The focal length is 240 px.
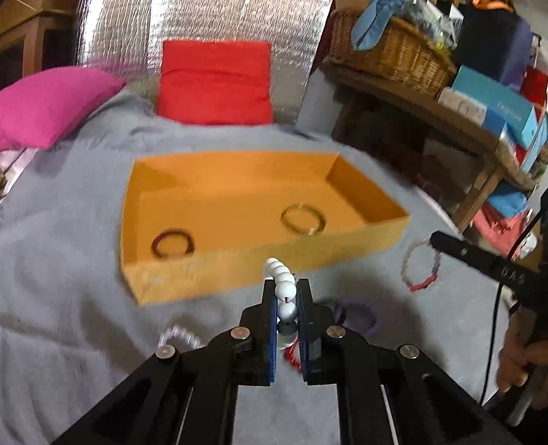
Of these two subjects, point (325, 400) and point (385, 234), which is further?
point (385, 234)

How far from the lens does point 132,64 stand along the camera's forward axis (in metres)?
0.638

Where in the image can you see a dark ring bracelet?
[172,244]

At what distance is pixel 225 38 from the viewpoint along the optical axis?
27.33 inches

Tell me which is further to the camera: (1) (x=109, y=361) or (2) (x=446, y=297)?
(2) (x=446, y=297)

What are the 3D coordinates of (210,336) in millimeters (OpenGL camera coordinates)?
(-60, -105, -200)

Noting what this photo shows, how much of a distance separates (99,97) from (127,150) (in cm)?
17.5

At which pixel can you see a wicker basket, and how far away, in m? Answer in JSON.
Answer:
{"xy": [392, 50], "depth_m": 0.512}

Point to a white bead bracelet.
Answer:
[283,283]

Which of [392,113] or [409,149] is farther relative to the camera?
[392,113]

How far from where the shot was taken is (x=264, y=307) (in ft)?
0.293

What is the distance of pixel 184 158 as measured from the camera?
0.327 meters

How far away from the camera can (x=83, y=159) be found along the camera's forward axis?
0.357 metres

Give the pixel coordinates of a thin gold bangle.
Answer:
(303, 219)

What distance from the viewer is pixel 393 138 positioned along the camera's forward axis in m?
0.907

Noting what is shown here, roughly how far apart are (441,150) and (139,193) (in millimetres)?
941

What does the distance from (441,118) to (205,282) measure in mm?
624

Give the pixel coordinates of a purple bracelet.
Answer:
(357,318)

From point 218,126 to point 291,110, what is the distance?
1.592ft

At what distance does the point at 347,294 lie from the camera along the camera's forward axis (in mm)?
265

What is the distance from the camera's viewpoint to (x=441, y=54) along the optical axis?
474 mm

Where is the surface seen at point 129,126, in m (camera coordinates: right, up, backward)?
(-0.330, 0.218, -0.442)

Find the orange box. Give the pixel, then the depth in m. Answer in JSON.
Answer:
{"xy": [244, 269], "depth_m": 0.227}
